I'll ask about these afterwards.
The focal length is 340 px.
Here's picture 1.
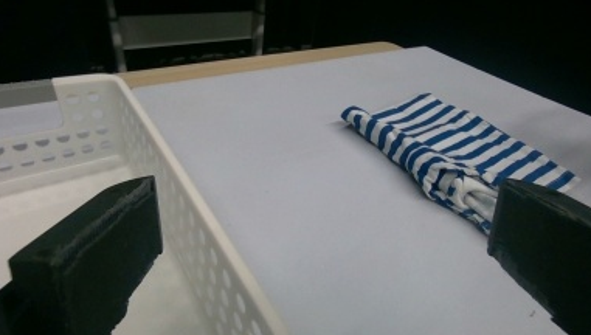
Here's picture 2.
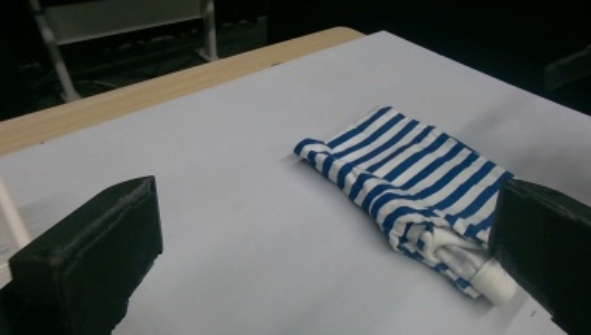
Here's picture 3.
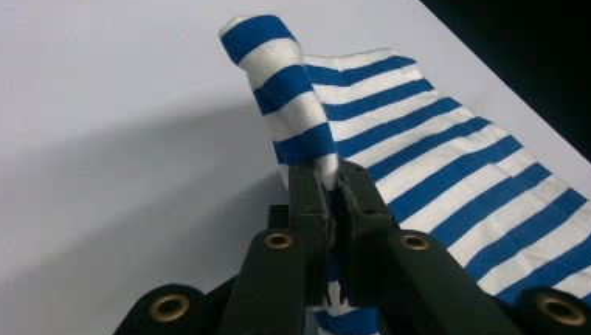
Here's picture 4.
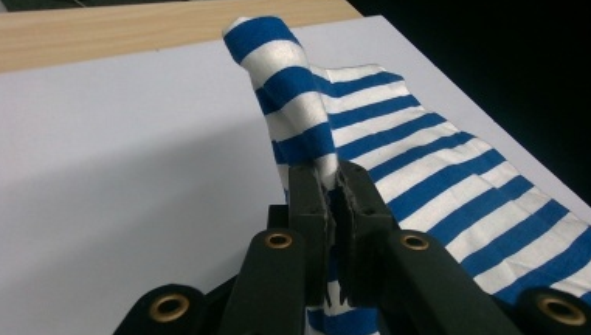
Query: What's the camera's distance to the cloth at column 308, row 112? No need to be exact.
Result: Close to 112 millimeters.
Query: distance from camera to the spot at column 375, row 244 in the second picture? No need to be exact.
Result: 292 millimeters or so.
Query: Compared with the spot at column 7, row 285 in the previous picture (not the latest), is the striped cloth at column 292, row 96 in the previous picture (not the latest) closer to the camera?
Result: yep
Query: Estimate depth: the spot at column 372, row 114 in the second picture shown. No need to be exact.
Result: Depth: 406 millimeters.
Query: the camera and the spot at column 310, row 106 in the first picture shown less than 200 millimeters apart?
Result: nope
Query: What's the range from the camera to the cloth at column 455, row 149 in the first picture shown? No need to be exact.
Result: Roughly 372 millimeters.
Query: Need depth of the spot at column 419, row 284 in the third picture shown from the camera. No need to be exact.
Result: Close to 58 millimeters.
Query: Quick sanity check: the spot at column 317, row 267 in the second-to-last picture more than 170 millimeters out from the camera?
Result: nope
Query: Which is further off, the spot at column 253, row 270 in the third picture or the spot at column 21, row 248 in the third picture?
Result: My answer is the spot at column 21, row 248 in the third picture.
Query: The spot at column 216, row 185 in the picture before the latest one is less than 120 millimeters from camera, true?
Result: nope
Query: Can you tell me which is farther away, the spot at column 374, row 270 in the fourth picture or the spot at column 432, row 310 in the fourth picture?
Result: The farther one is the spot at column 374, row 270 in the fourth picture.
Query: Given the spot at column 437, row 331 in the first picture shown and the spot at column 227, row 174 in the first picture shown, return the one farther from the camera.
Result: The spot at column 227, row 174 in the first picture shown is the more distant one.
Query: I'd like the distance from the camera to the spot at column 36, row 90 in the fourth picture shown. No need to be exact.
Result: Looks like 250 millimeters.
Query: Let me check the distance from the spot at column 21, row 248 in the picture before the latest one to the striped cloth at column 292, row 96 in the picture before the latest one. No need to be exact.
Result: ~137 millimeters
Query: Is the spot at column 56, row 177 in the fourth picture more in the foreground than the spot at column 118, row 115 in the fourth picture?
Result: yep
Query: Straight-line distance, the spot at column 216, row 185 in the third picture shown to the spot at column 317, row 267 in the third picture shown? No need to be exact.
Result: Close to 130 millimeters.
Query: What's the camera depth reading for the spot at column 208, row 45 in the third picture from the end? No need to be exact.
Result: Around 1871 millimeters.
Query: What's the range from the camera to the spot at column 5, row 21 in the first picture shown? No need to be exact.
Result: About 1103 millimeters from the camera.
